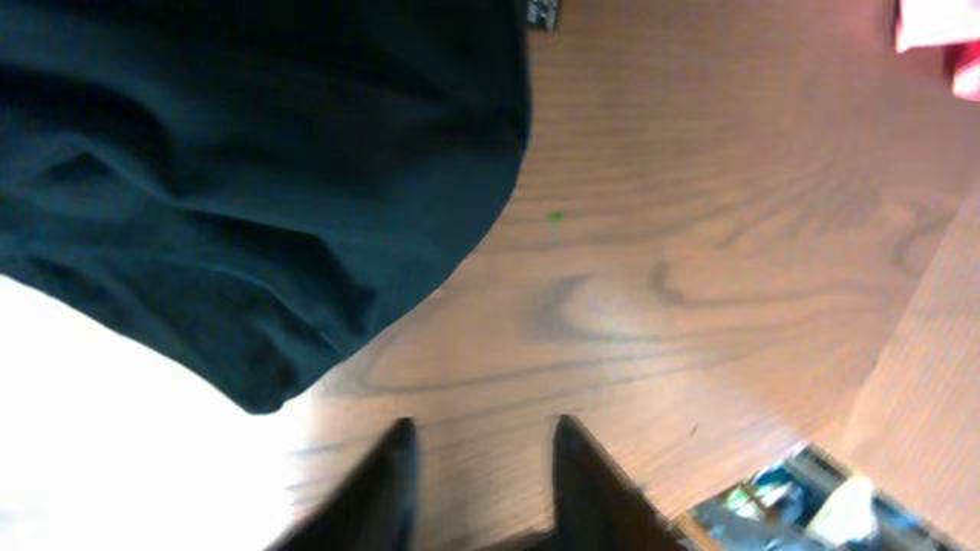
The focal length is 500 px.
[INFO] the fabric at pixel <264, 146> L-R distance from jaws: 2.6in left
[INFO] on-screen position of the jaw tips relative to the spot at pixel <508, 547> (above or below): above
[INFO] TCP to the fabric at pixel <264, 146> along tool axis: 3.0in
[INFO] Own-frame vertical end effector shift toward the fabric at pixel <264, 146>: up
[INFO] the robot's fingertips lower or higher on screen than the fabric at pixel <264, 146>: lower
